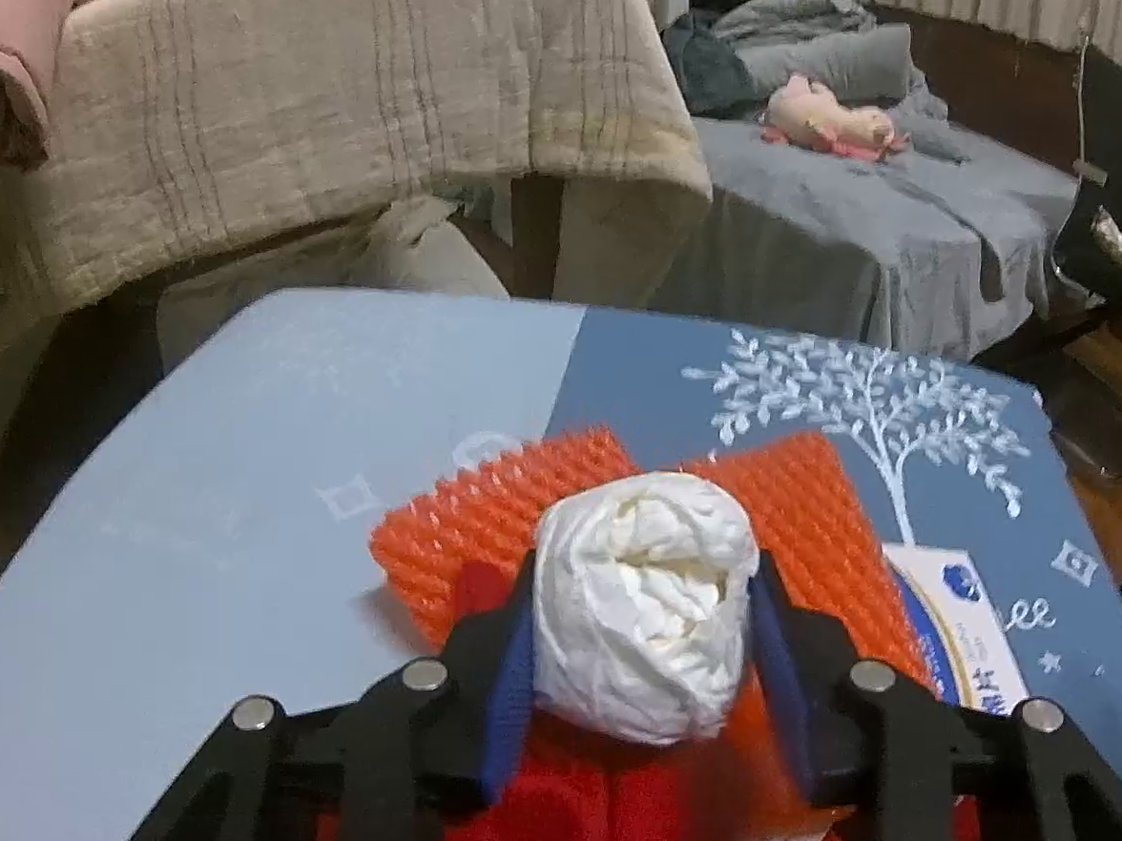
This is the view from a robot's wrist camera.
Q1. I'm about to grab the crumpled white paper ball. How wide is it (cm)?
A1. 4.0

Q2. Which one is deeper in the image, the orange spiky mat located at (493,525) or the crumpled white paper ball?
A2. orange spiky mat

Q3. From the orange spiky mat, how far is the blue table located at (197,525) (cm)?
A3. 16.0

